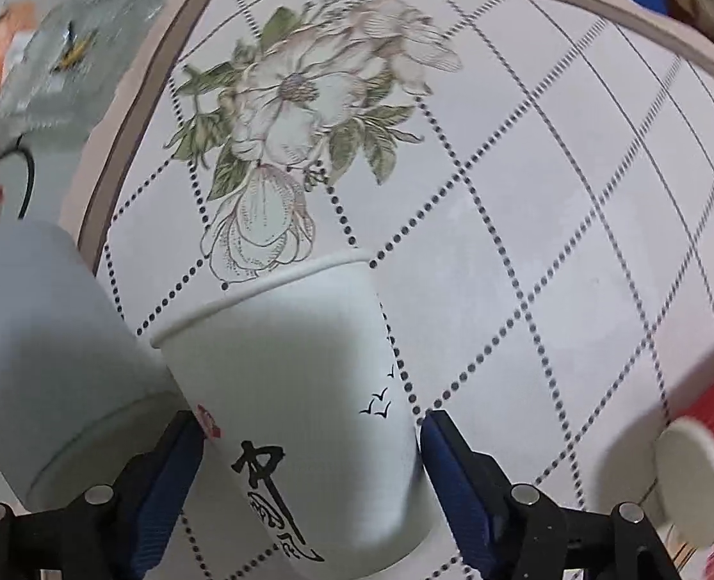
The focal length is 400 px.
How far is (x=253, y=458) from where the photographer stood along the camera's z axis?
0.086 meters

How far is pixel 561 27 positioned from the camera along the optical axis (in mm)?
180

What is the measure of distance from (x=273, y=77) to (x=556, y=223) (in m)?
0.158

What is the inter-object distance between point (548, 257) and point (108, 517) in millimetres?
176

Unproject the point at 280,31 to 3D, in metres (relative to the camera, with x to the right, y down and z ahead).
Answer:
(-0.040, -0.152, 0.190)

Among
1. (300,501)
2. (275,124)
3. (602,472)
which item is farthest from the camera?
(275,124)

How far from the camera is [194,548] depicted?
0.464ft

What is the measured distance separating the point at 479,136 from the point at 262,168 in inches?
4.04

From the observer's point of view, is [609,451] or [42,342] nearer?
[42,342]

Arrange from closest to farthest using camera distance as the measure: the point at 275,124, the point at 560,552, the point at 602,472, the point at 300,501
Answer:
the point at 560,552 → the point at 300,501 → the point at 602,472 → the point at 275,124

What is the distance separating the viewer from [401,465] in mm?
98

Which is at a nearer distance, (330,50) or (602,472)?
(602,472)

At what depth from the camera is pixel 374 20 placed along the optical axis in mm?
187

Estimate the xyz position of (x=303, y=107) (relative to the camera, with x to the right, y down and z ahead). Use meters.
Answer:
(-0.024, -0.090, 0.178)

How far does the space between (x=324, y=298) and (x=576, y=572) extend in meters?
0.176

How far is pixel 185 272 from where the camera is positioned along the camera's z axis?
0.166 meters

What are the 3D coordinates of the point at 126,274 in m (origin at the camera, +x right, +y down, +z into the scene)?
(-0.112, -0.009, 0.169)

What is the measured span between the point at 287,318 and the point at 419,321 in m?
0.083

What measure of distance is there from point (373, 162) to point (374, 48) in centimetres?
7.4

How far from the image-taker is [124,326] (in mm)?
131

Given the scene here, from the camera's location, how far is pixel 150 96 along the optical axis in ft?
0.620

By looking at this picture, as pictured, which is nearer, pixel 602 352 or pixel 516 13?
pixel 602 352

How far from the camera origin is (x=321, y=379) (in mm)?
85
